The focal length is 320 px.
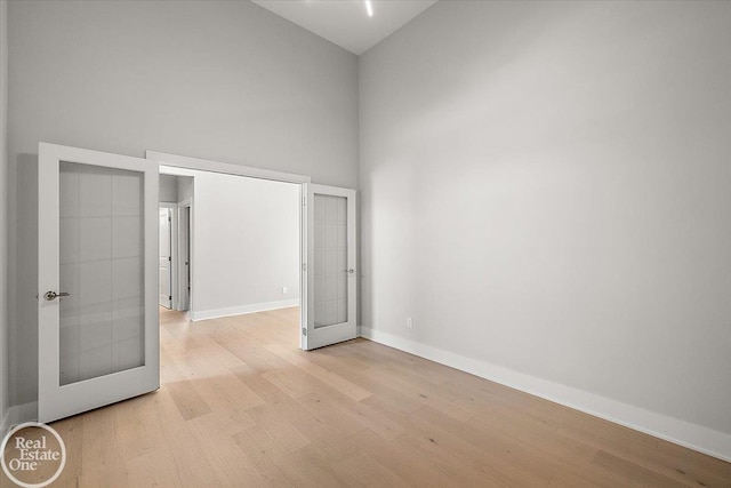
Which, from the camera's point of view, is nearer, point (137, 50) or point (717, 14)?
point (717, 14)

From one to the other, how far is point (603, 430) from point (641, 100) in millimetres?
2462

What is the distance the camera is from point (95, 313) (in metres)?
2.70

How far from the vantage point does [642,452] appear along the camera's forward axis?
2123 mm

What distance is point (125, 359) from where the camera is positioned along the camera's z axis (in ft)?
9.32

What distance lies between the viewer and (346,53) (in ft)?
15.4

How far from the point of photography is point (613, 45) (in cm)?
248

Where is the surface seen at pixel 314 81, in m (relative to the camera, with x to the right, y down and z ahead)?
(-0.68, -2.18, 4.29)

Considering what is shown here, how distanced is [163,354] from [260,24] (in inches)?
164

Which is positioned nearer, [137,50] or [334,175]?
[137,50]

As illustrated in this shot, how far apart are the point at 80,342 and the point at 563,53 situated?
4.73 m

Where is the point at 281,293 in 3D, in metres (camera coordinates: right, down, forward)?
(-1.83, 1.07, 6.95)

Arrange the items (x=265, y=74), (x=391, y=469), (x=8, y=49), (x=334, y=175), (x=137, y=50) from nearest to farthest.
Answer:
(x=391, y=469) → (x=8, y=49) → (x=137, y=50) → (x=265, y=74) → (x=334, y=175)

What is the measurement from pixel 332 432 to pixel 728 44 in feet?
12.2

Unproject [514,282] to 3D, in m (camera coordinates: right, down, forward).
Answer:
(1.43, 0.37, 3.07)

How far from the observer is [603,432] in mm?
2338

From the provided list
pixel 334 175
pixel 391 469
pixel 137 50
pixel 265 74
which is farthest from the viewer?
pixel 334 175

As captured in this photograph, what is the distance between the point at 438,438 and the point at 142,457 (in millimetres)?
1957

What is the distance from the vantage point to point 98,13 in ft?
9.06

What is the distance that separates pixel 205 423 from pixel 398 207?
306cm

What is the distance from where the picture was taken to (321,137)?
434cm

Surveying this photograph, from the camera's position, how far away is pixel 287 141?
4.00 meters

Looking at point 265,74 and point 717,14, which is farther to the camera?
point 265,74
